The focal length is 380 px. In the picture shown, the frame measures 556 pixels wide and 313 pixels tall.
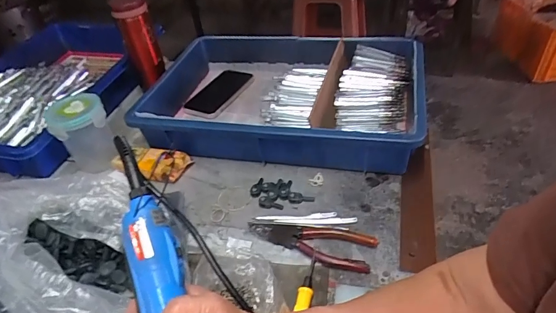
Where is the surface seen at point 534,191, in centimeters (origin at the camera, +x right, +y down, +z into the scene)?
(77.2, 10.7, 113.4)

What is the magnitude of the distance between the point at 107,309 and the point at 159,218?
11.3 cm

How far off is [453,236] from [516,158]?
1.344 feet

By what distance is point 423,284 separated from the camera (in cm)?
32.0

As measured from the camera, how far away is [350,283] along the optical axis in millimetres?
404

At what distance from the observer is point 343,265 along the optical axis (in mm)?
413

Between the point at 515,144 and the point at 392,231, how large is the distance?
3.489ft

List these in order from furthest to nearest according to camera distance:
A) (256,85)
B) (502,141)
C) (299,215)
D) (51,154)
(502,141) > (256,85) > (51,154) > (299,215)

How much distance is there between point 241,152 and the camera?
545 mm

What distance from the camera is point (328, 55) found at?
0.664 metres

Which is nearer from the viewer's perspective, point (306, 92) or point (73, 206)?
point (73, 206)

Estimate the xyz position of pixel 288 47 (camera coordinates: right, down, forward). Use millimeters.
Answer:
(18, -196, 677)

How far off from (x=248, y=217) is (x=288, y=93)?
226mm

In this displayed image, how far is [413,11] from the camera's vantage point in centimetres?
156.6

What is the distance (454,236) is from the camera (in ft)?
3.541

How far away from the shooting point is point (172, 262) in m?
0.300

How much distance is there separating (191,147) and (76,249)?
0.681ft

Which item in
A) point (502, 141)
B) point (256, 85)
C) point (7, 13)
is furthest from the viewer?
point (7, 13)

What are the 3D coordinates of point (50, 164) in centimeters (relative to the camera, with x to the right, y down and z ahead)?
(-34.0, 1.2, 56.4)

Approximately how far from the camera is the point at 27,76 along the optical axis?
0.677m

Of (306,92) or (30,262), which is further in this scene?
(306,92)

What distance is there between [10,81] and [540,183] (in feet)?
4.569

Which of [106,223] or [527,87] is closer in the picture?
[106,223]
